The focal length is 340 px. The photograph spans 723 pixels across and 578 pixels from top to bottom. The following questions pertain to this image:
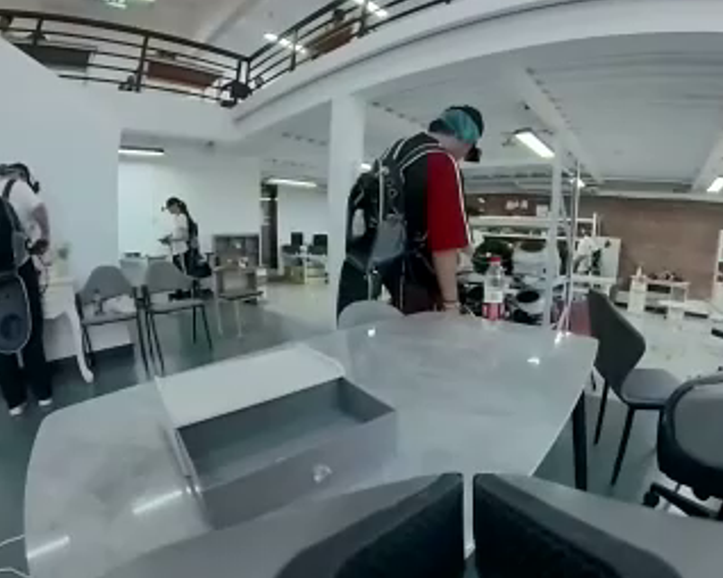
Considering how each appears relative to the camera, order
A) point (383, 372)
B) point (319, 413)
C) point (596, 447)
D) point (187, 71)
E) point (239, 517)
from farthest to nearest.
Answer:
1. point (187, 71)
2. point (596, 447)
3. point (383, 372)
4. point (319, 413)
5. point (239, 517)

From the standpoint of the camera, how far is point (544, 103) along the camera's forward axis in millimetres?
3013

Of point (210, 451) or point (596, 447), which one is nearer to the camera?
point (210, 451)

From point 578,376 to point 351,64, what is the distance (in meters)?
3.395

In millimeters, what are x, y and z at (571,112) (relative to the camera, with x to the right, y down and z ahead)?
(2255, -2089, 3195)

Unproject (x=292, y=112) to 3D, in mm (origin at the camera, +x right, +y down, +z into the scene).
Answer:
(-842, -1962, 3791)

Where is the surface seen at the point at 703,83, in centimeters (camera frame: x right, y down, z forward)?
(279.1, -193.6, 179.6)

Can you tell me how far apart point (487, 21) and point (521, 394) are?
263.3 cm

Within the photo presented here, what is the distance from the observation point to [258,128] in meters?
4.377

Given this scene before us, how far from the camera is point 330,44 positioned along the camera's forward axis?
12.193 feet

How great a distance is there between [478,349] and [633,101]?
361.7 cm

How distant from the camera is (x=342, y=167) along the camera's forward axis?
3292mm

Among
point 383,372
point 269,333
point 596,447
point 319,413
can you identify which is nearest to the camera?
point 319,413

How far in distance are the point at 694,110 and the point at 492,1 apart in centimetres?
250.1

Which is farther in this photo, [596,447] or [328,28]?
[328,28]

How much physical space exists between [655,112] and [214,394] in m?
4.409

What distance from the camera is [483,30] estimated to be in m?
2.050

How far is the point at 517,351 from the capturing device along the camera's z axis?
2.535ft

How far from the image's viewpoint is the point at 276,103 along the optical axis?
401.9cm

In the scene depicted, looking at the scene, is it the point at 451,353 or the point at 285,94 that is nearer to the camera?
the point at 451,353

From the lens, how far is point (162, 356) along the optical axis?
114.77 inches

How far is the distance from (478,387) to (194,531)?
0.485 m

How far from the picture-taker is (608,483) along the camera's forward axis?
1063mm
